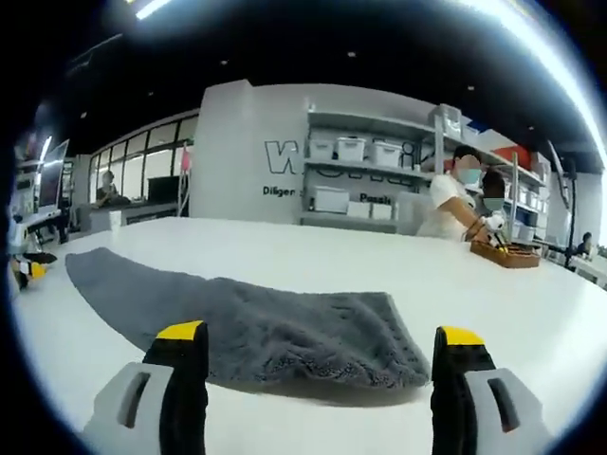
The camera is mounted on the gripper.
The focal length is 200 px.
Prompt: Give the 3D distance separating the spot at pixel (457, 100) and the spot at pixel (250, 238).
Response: I get 10.9 feet.

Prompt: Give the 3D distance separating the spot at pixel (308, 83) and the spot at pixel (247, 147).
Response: I get 4.3 feet.

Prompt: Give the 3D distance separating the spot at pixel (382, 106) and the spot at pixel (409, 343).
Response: I get 10.0 feet.

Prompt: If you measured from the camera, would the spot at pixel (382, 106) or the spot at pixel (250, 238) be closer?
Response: The spot at pixel (250, 238) is closer to the camera.

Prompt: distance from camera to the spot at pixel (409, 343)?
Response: The camera is 0.5 feet from the spot at pixel (409, 343).

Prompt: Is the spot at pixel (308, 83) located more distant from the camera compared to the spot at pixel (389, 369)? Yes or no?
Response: yes

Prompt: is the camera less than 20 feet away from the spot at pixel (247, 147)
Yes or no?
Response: yes

